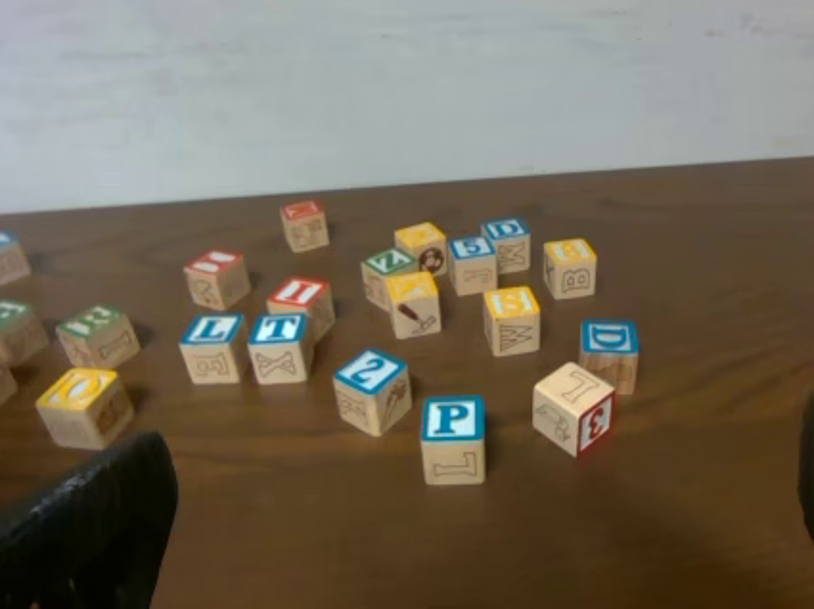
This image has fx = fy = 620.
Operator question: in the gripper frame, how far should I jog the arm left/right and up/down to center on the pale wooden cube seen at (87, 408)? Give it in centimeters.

Left: 20.2 cm, down: 12.7 cm

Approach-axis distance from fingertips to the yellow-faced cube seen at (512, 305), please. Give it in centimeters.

26.4 cm

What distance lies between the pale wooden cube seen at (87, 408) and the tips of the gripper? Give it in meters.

0.299 m

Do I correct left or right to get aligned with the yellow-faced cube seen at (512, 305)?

Right

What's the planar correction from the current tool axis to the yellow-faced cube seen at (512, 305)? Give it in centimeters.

Right: 1.6 cm, down: 11.1 cm

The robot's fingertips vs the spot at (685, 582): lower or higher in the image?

Higher

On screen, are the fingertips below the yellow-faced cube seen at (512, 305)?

Yes

